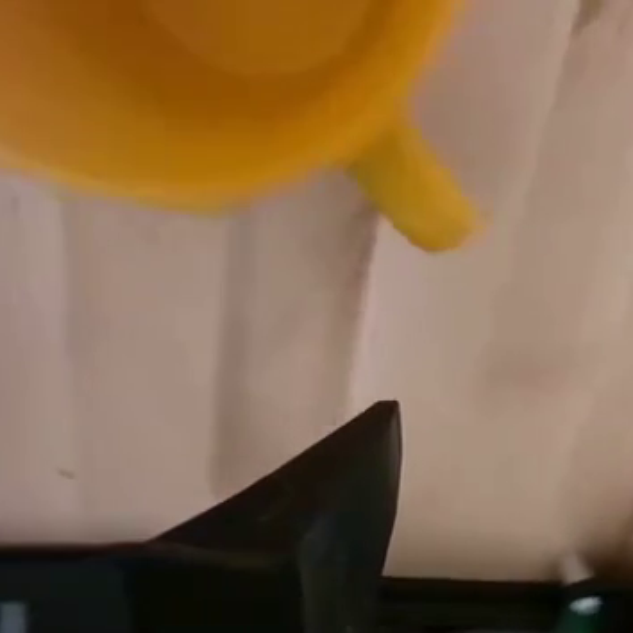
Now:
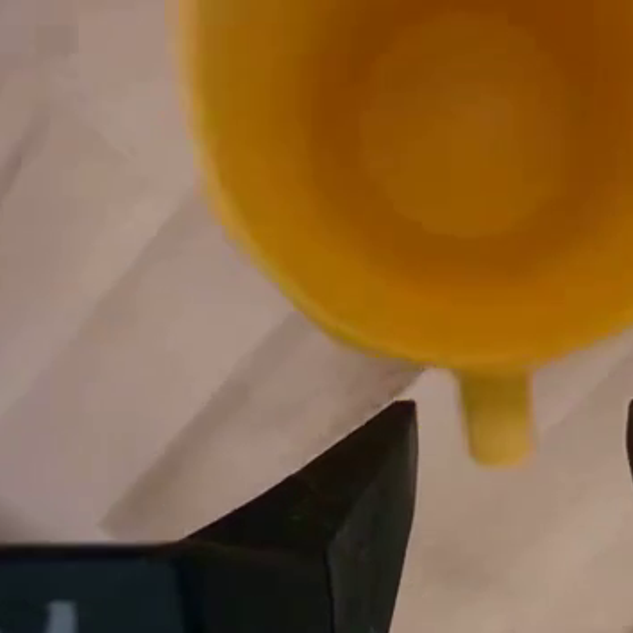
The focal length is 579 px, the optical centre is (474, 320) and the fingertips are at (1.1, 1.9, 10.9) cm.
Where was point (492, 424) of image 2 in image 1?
[411, 211]
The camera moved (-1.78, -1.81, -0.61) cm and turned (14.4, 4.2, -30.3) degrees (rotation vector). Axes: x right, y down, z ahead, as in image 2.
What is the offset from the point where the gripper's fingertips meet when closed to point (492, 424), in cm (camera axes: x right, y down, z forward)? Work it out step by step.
Match in image 1: (411, 211)
Lens distortion: small
Without the rotation = (411, 211) rotated by (-14.4, -4.2, 30.3) degrees = (397, 323)
Parallax in y = 323 − 424 = -101 px
Pixels from centre = 323 − 320 = 3 px
Depth = (focal length × move down − pixels from centre × move ahead) / parallax = (579 × (-1.81) − 3 × (-0.61)) / (-101) = (-1047.99 − (-1.83)) / (-101) = -1046.16 / (-101) = 10.4 cm
Right of the camera = (x − centre x) × depth / focal length = (492 − 474) × 10.4 / 579 = 0.3 cm
Down from the camera = (y − centre y) × depth / focal length = (424 − 320) × 10.4 / 579 = 1.9 cm
Offset = (right, down, depth) − fingertips = (0.3, 1.9, 10.4) − (1.1, 1.9, 10.9) = (-0.8, 0.0, -0.5) cm
Between the fingers? yes
